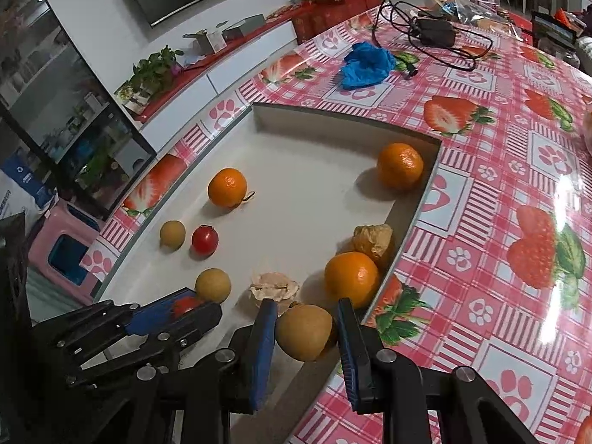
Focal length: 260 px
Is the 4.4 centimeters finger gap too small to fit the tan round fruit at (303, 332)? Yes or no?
No

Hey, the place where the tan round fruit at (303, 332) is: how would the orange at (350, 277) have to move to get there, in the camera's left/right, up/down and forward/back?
Left 2.6 centimeters, down 1.6 centimeters and back 4.1 centimeters

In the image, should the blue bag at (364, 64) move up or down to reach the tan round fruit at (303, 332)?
Down

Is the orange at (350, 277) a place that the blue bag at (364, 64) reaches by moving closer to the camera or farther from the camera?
Closer

